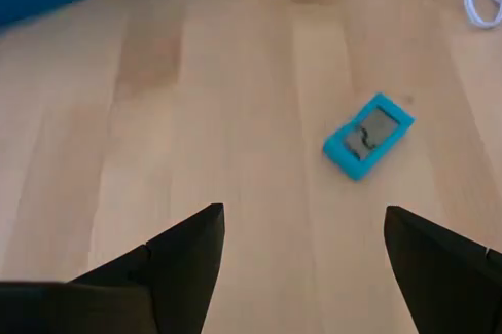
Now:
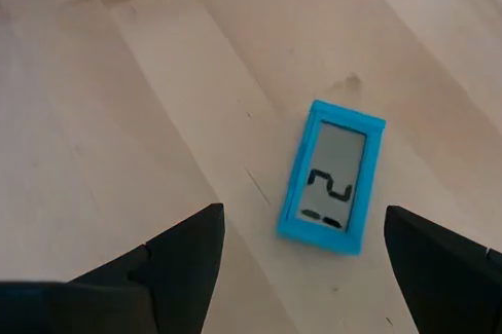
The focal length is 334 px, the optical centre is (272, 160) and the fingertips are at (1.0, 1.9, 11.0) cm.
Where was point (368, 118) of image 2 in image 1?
[405, 115]
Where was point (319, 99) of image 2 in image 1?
[382, 93]
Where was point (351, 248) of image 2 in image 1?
[360, 172]
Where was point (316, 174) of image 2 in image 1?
[361, 129]
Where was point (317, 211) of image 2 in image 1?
[351, 145]
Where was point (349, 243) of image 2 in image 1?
[361, 168]
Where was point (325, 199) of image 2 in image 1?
[359, 143]
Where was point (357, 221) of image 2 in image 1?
[370, 161]
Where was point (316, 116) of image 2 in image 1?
[375, 101]
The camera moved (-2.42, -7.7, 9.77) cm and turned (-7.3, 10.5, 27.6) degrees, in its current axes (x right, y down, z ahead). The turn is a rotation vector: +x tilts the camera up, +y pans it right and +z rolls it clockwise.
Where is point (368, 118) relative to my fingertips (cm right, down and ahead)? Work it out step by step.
In image 1: (405, 115)
Lens distortion: small
Corrected for the turn = (405, 115) rotated by (7.3, -10.5, -27.6) degrees = (299, 33)
Disparity in y = 33 - 118 = -85 px
Pixels from centre = 33 - 160 = -127 px
Depth = (focal length * move down - pixels from centre * move ahead) / disparity = (334 * (-7.7) - (-127) * 9.77) / (-85) = (-2571.8 - (-1240.79)) / (-85) = -1331.01 / (-85) = 15.7 cm
Right of the camera = (x - centre x) * depth / focal length = (368 - 272) * 15.7 / 334 = 4.5 cm
Down from the camera = (y - centre y) * depth / focal length = (118 - 160) * 15.7 / 334 = -2.0 cm
From the fingertips = (right, down, depth) - fingertips = (4.5, -2.0, 15.7) - (1.0, 1.9, 11.0) = (3.5, -3.9, 4.7) cm
Is that point where the fingertips would close? no
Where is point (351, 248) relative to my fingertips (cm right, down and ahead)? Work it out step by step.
In image 1: (360, 172)
Lens distortion: small
Corrected for the turn = (360, 172) rotated by (7.3, -10.5, -27.6) degrees = (285, 104)
Disparity in y = 104 - 248 = -144 px
Pixels from centre = 104 - 160 = -56 px
Depth = (focal length * move down - pixels from centre * move ahead) / disparity = (334 * (-7.7) - (-56) * 9.77) / (-144) = (-2571.8 - (-547.12)) / (-144) = -2024.68 / (-144) = 14.1 cm
Right of the camera = (x - centre x) * depth / focal length = (351 - 272) * 14.1 / 334 = 3.3 cm
Down from the camera = (y - centre y) * depth / focal length = (248 - 160) * 14.1 / 334 = 3.7 cm
From the fingertips = (right, down, depth) - fingertips = (3.3, 3.7, 14.1) - (1.0, 1.9, 11.0) = (2.3, 1.8, 3.1) cm
Is that point where the fingertips would close? no
